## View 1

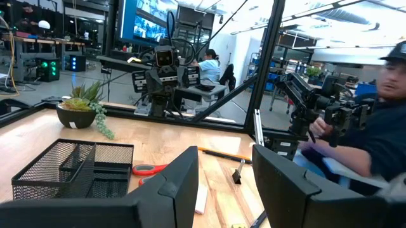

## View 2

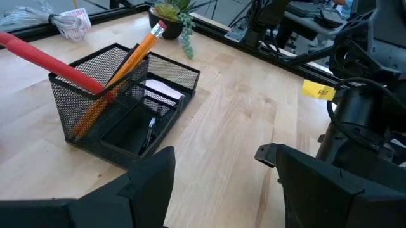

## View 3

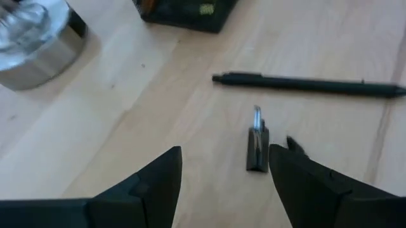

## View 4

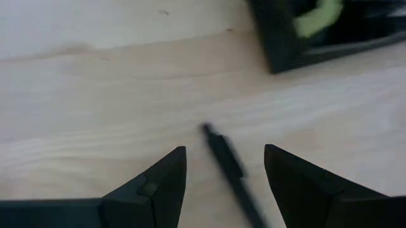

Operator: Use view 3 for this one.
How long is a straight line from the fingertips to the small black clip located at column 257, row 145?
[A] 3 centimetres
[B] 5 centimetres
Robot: B
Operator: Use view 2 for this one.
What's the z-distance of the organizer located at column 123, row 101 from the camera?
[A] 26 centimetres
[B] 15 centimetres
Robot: A
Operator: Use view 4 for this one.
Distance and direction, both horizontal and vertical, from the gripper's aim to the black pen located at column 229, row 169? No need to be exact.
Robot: right by 1 centimetre, down by 2 centimetres
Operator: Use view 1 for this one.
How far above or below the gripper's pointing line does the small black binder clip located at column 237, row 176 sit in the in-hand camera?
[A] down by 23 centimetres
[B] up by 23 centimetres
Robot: A
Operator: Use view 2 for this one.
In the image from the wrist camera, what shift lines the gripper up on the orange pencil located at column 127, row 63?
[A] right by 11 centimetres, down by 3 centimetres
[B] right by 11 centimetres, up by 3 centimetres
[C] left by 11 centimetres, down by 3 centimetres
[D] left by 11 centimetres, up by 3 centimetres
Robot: D
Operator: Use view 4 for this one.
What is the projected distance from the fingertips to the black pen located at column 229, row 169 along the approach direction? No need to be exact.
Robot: 1 centimetre
